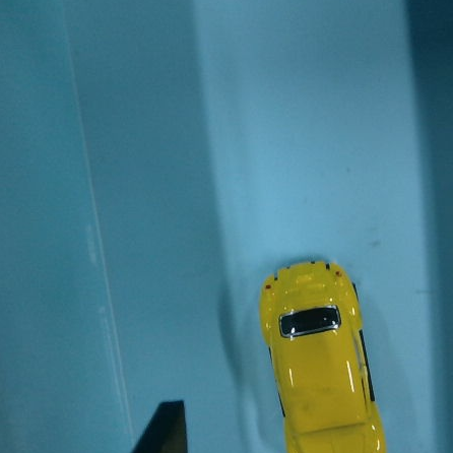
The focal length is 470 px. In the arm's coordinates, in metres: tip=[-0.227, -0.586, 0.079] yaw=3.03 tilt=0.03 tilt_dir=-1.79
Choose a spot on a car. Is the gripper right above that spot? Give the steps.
Car: at (309, 310)
Going straight down, the gripper lands at: (321, 369)
Error right in the picture: about -0.005 m
Error up in the picture: about 0.025 m
Picture right, in the arm's axes = (cos(yaw), sin(yaw)) = (cos(3.03), sin(3.03)) = (-0.994, 0.111)
Picture up, in the arm's axes = (-sin(yaw), cos(yaw)) = (-0.111, -0.994)
Move = error right * picture right + error up * picture up = -0.005 * (-0.994, 0.111) + 0.025 * (-0.111, -0.994) = (0.002, -0.025) m
New position = tip + move = (-0.227, -0.586) + (0.002, -0.025) = (-0.225, -0.611) m
Distance to move = sqrt(0.002^2 + (-0.025)^2) = 0.025 m
Lined up (within 0.02 m)? 0.025 >= 0.02, so no
